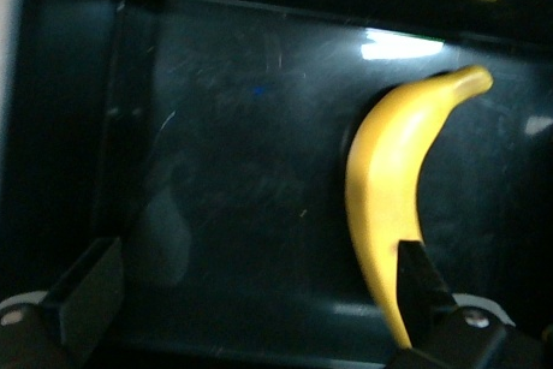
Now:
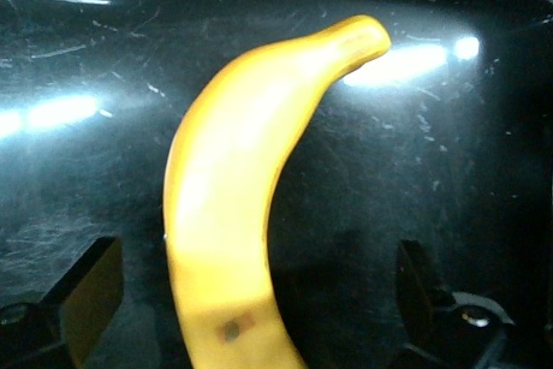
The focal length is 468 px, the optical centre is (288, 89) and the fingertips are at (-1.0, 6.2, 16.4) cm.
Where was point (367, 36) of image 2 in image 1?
[479, 80]
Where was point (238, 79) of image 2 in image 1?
[406, 104]
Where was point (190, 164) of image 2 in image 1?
[378, 147]
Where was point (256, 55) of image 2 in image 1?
[415, 90]
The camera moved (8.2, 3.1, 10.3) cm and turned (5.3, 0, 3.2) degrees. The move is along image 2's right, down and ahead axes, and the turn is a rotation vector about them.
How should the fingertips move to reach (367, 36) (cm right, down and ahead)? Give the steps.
In image 1: (479, 80)
Lens distortion: small
Without the rotation = (479, 80) rotated by (-5.3, 0, -3.2) degrees = (480, 113)
Disparity in x = 480 - 367 = 113 px
Pixels from centre = 480 - 288 = 192 px
Depth = (focal length × move right - pixels from centre × move ahead) / disparity = (468 × 8.2 - 192 × 10.3) / 113 = (3837.6 - 1977.6) / 113 = 1860 / 113 = 16.5 cm
Right of the camera = (x - centre x) × depth / focal length = (367 - 288) × 16.5 / 468 = 2.8 cm
Down from the camera = (y - centre y) × depth / focal length = (36 - 89) × 16.5 / 468 = -1.9 cm
From the fingertips = (right, down, depth) - fingertips = (2.8, -1.9, 16.5) - (-1.0, 6.2, 16.4) = (3.8, -8.1, 0.1) cm
Is that point where the fingertips would close? no
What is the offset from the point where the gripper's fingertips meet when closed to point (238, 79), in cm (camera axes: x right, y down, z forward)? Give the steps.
In image 1: (406, 104)
Lens distortion: small
Without the rotation = (406, 104) rotated by (-5.3, 0, -3.2) degrees = (409, 141)
Disparity in x = 409 - 238 = 171 px
Pixels from centre = 409 - 288 = 121 px
Depth = (focal length × move right - pixels from centre × move ahead) / disparity = (468 × 8.2 - 121 × 10.3) / 171 = (3837.6 - 1246.3) / 171 = 2591.3 / 171 = 15.2 cm
Right of the camera = (x - centre x) × depth / focal length = (238 - 288) × 15.2 / 468 = -1.6 cm
Down from the camera = (y - centre y) × depth / focal length = (79 - 89) × 15.2 / 468 = -0.3 cm
From the fingertips = (right, down, depth) - fingertips = (-1.6, -0.3, 15.2) - (-1.0, 6.2, 16.4) = (-0.6, -6.5, -1.2) cm
Is that point where the fingertips would close? no
